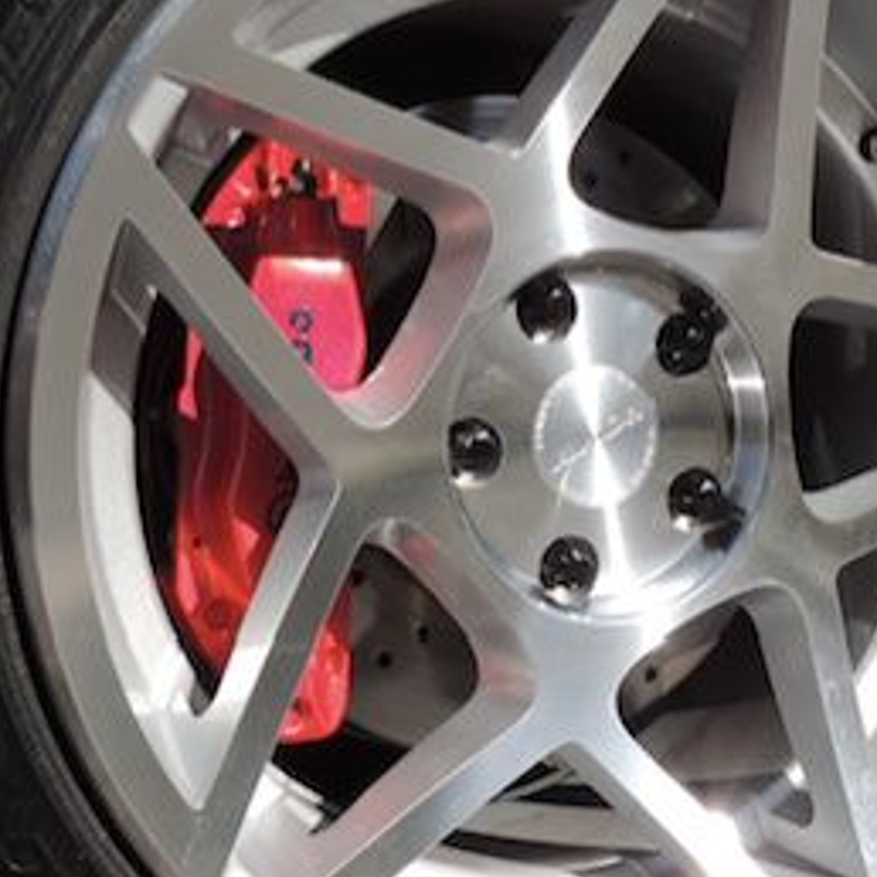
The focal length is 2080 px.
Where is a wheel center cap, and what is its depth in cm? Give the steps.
Pixel: (596, 436)
Endpoints: (589, 504), (603, 365)
Size in the image = √((603 - 589)² + (504 - 365)²) = 140 px
Physical size ≈ 6.1 cm
Depth = focal length · physical size / size in the image = 2080 · 6.1 / 140 = 90.6 cm
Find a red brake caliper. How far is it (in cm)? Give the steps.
Pixel: (229, 443)
Endpoints: (283, 735), (290, 151)
Size in the image = √((290 - 283)² + (735 - 151)²) = 584 px
Physical size ≈ 25.4 cm
Depth = focal length · physical size / size in the image = 2080 · 25.4 / 584 = 90.5 cm
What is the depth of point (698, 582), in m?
0.91
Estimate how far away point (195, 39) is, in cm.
76.1
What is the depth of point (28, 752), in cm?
77.0
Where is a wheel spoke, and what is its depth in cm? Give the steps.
Pixel: (263, 674)
Endpoints: (192, 871), (324, 501)
Size in the image = √((324 - 192)² + (871 - 501)²) = 393 px
Physical size ≈ 15.4 cm
Depth = focal length · physical size / size in the image = 2080 · 15.4 / 393 = 81.5 cm
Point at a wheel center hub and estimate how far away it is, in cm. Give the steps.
Pixel: (606, 436)
Endpoints: (576, 606), (640, 273)
Size in the image = √((640 - 576)² + (606 - 273)²) = 339 px
Physical size ≈ 14.8 cm
Depth = focal length · physical size / size in the image = 2080 · 14.8 / 339 = 90.8 cm
